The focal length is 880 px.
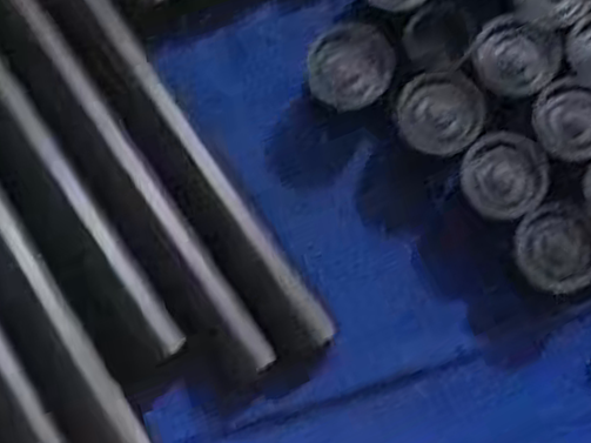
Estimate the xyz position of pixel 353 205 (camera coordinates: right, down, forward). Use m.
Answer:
(0.023, -0.007, 0.358)

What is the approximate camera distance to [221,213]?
0.36 m

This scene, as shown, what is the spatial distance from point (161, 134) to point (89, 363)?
9.5 cm

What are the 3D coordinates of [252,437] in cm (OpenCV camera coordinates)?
(-1.7, 8.7, 35.7)

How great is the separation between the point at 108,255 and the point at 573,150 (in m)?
0.19

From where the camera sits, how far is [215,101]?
1.204 feet

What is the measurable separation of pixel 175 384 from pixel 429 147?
0.14 meters

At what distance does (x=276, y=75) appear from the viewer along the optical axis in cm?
36.5

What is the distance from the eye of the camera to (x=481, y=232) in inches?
13.68

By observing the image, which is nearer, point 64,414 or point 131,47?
point 64,414

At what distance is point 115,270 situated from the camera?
0.35 metres

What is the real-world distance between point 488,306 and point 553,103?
0.09 meters

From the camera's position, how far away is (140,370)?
1.126 feet

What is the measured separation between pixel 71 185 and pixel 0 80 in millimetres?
54

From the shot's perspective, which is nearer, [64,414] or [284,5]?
[64,414]

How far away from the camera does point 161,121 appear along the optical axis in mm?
363

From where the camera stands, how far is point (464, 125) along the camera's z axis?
0.35 meters

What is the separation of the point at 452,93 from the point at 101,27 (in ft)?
0.49

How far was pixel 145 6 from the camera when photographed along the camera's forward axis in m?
0.38

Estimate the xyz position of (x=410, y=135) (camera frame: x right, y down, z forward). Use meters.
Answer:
(0.046, -0.035, 0.354)
